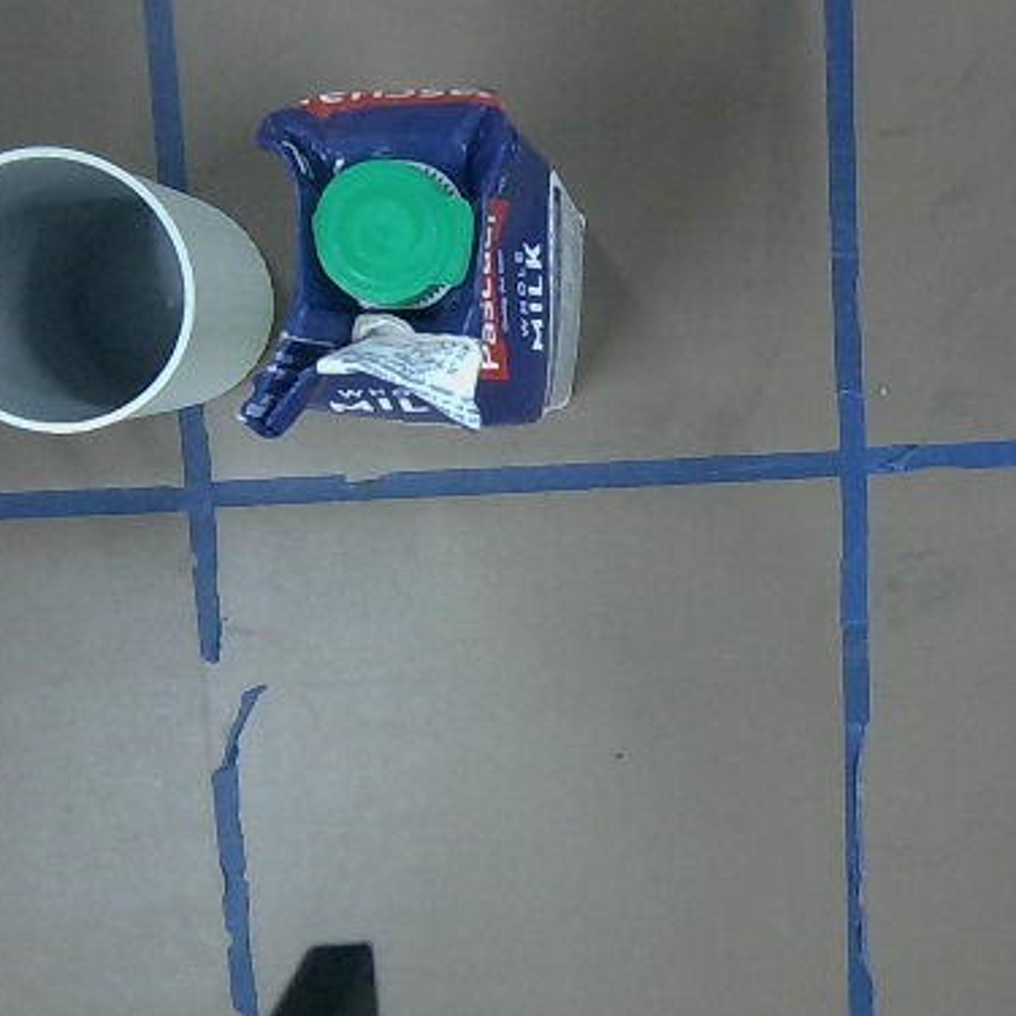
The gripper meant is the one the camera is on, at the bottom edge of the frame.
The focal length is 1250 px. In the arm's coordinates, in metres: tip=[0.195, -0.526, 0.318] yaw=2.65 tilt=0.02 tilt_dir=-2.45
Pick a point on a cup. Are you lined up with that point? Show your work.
Cup: at (55, 296)
Where the gripper would land: (686, 601)
Offset right in the image ~ -0.223 m
Offset up in the image ~ 0.116 m
Image right, in the arm's axes = (cos(yaw), sin(yaw)) = (cos(2.65), sin(2.65)) = (-0.882, 0.472)
Image up, in the arm's axes = (-sin(yaw), cos(yaw)) = (-0.472, -0.882)
Move = offset right * image right + offset up * image up = -0.223 * (-0.882, 0.472) + 0.116 * (-0.472, -0.882) = (0.142, -0.208) m
Goal = tip + move = (0.195, -0.526) + (0.142, -0.208) = (0.337, -0.734) m
Distance to move = sqrt(0.142**2 + (-0.208)**2) = 0.252 m
Lined up (within 0.02 m)? 0.252 >= 0.02, so no
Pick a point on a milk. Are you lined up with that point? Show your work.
Milk: at (415, 266)
Where the gripper would land: (686, 601)
Offset right in the image ~ -0.062 m
Offset up in the image ~ 0.104 m
Image right, in the arm's axes = (cos(yaw), sin(yaw)) = (cos(2.65), sin(2.65)) = (-0.882, 0.472)
Image up, in the arm's axes = (-sin(yaw), cos(yaw)) = (-0.472, -0.882)
Move = offset right * image right + offset up * image up = -0.062 * (-0.882, 0.472) + 0.104 * (-0.472, -0.882) = (0.006, -0.121) m
Goal = tip + move = (0.195, -0.526) + (0.006, -0.121) = (0.201, -0.647) m
Distance to move = sqrt(0.006**2 + (-0.121)**2) = 0.121 m
Lined up (within 0.02 m)? 0.121 >= 0.02, so no
